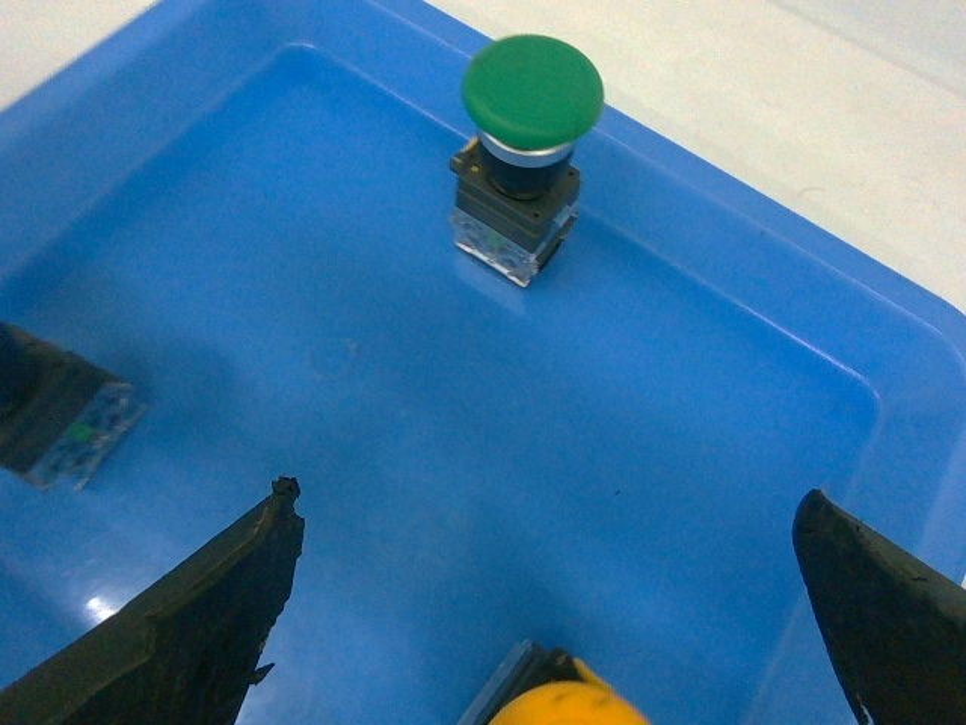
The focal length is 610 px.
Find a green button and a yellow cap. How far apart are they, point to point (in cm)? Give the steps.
Green button: at (532, 86), depth ≈ 16.2 cm
Yellow cap: at (559, 703), depth ≈ 12.9 cm
Gap in the image plane ≈ 14.8 cm
Depth gap = 16.2 − 12.9 = 3.3 cm
Total distance = √(gap in the image plane² + depth gap²) = √(14.8² + 3.3²) = 15.2 cm
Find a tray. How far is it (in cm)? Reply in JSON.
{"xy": [571, 461], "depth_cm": 20.3}
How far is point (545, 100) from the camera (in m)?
0.16
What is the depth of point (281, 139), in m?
0.24
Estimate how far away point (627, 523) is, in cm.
19.7
